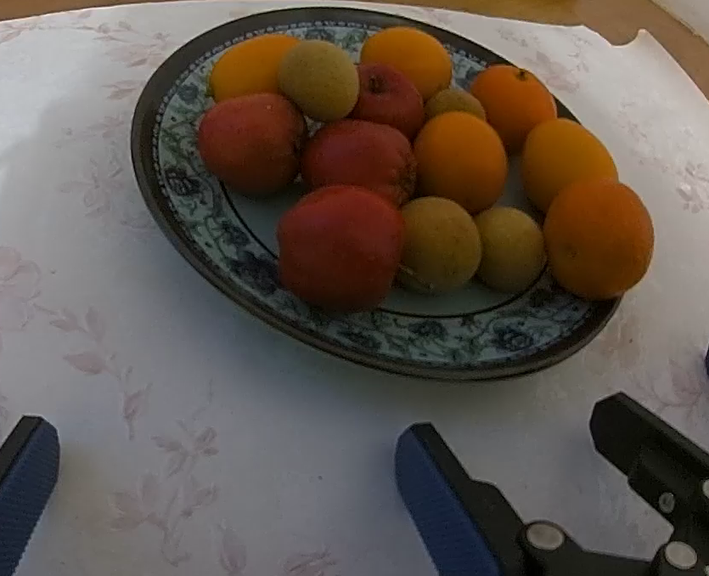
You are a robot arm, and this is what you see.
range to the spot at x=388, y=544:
4.5 in
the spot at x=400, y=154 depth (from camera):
5.6 in
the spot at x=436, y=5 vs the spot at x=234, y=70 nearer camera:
the spot at x=234, y=70
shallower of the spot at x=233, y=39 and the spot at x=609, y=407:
the spot at x=609, y=407
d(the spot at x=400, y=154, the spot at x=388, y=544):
4.0 in
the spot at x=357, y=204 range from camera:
4.8 in
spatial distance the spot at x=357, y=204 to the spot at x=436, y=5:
9.9 in
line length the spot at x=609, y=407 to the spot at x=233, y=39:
7.3 in
